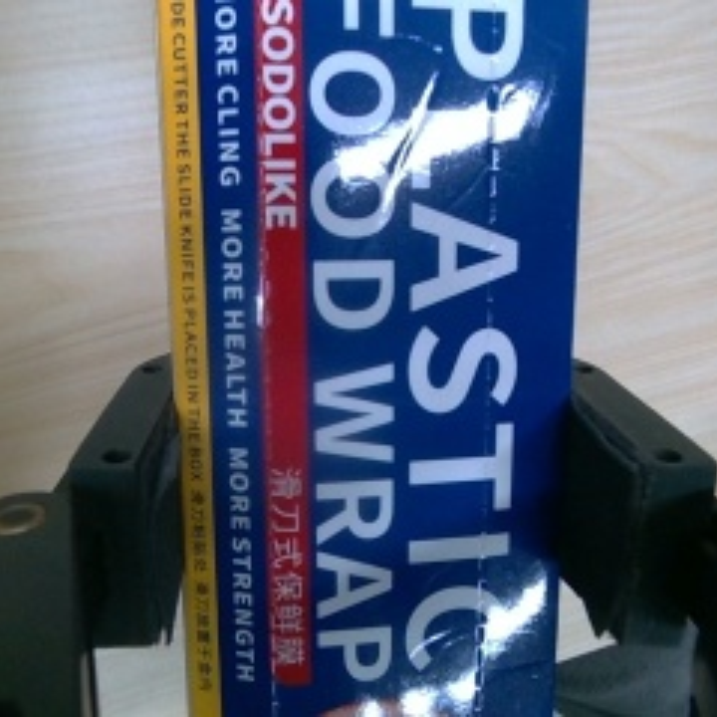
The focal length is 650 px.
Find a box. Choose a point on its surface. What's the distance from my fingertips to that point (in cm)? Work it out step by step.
Where the fingertips would meet: at (351, 401), depth ≈ 11.4 cm
Box: at (371, 120), depth ≈ 8.0 cm
Ahead = object depth - fingertip depth = 8.0 - 11.4 = -3.4 cm
Right of the fingertips ≈ 0.0 cm
Down from the fingertips ≈ -3.7 cm
Straight-line distance = √(ahead² + right² + down²) = √((-3.4)² + 0.0² + (-3.7)²) = 5.0 cm
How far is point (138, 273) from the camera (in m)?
0.25
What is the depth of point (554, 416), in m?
0.09
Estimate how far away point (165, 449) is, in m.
0.08
